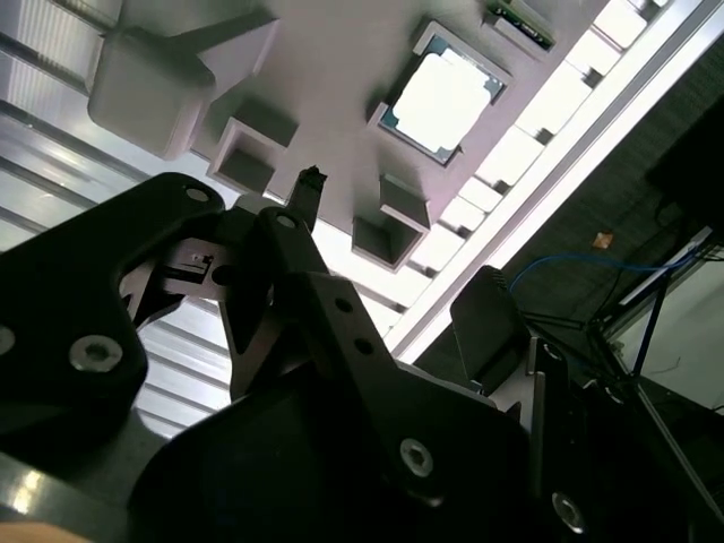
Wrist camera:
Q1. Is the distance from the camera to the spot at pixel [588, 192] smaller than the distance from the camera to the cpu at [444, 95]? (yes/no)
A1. No

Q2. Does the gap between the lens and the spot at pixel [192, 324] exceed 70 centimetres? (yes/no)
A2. No

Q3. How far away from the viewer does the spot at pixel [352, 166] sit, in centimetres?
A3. 28.1 centimetres

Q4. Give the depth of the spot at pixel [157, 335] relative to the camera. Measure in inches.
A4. 14.7 inches

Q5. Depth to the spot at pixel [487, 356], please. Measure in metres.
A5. 0.129 metres

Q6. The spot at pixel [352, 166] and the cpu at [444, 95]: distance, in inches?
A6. 2.8 inches

